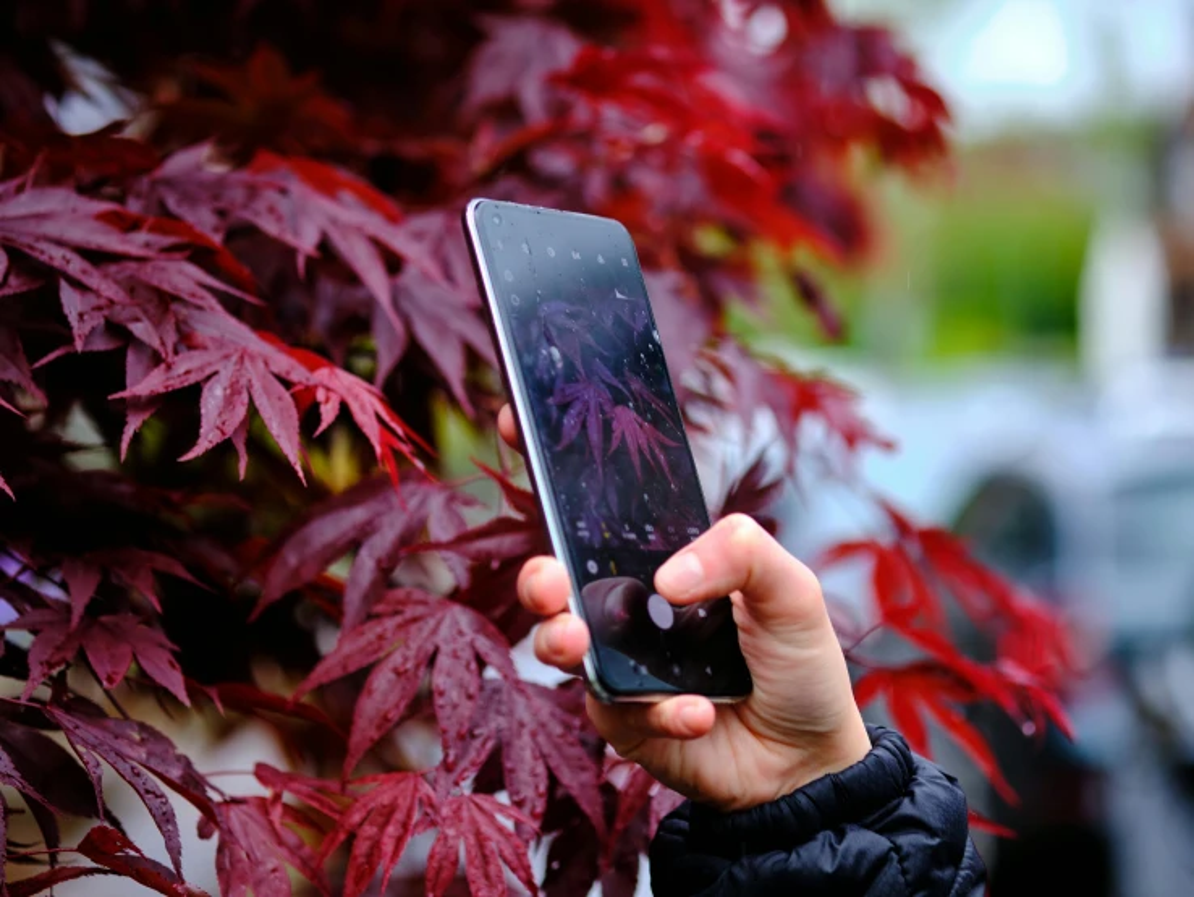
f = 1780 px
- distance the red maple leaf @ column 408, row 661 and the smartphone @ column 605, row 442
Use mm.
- Around 96 mm.
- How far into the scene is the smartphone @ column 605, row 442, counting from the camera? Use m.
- It's about 0.550 m away.
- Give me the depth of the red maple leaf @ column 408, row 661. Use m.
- About 0.570 m.
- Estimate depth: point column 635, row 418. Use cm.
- It's 56.8 cm away.
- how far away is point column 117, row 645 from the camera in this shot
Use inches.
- 21.7 in or so.
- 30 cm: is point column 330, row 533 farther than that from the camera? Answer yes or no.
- Yes.
